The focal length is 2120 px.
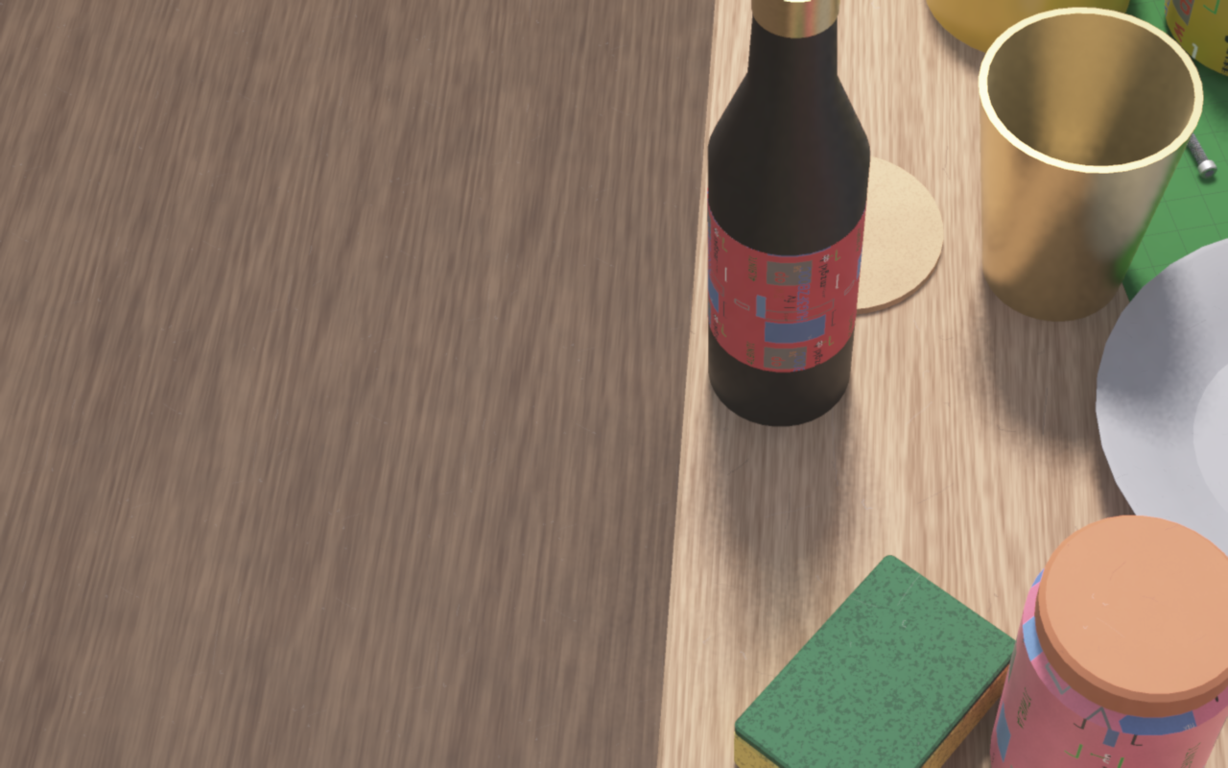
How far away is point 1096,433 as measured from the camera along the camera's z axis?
0.869 meters

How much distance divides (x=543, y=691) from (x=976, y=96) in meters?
0.962

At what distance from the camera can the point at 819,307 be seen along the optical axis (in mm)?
813

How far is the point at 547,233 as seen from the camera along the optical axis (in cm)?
210.5

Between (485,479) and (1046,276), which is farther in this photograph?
(485,479)

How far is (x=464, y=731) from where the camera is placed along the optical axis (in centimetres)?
180.4

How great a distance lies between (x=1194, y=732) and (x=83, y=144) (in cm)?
171.8

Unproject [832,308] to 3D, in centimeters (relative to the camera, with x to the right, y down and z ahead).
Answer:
(8.4, -2.9, 81.8)

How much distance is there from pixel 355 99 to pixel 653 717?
2.537 feet

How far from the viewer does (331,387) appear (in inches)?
79.13

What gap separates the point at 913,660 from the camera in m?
0.778

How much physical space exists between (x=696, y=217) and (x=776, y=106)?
137.4cm

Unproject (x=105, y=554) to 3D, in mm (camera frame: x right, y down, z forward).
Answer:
(-459, 154, 1916)

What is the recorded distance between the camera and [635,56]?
2235 millimetres

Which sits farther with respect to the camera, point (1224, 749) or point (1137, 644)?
point (1224, 749)

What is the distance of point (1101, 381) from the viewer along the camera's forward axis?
0.853 m

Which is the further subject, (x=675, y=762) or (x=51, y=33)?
(x=51, y=33)
